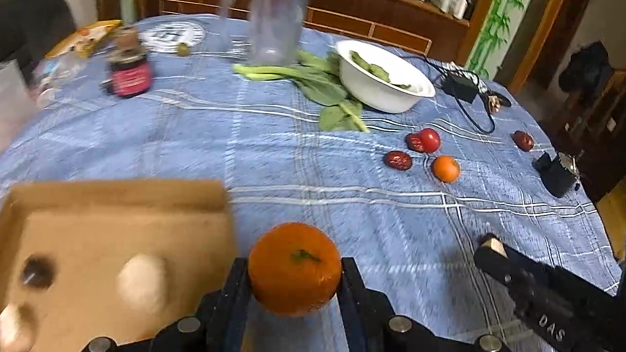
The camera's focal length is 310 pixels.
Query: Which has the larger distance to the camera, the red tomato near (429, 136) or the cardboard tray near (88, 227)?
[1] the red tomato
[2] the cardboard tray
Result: [1]
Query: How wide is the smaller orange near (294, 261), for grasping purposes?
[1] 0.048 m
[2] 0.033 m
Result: [2]
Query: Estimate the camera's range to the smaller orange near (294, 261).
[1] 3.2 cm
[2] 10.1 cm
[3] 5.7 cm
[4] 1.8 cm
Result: [2]
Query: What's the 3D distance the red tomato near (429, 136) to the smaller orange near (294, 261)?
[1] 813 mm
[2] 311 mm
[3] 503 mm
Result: [2]
